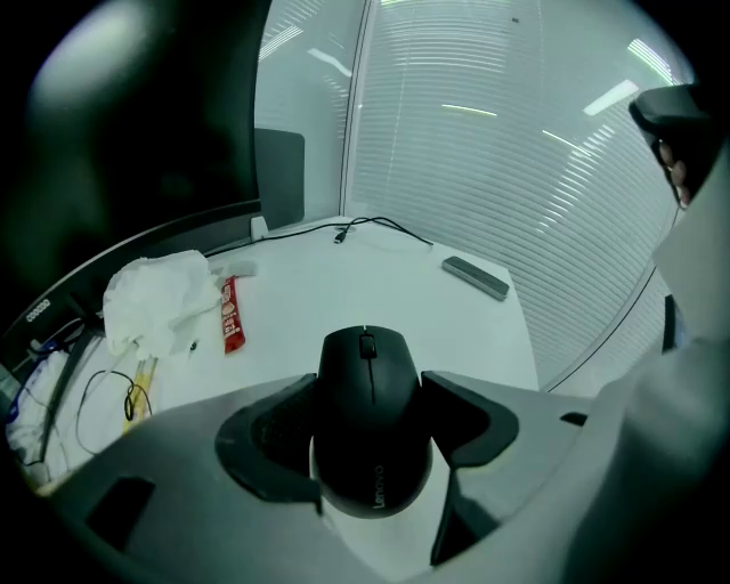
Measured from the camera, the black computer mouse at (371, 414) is 8.4 centimetres away.
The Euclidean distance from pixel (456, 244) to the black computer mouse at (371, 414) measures 58.2 centimetres.
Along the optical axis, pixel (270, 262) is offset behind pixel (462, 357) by 11.4 centimetres.
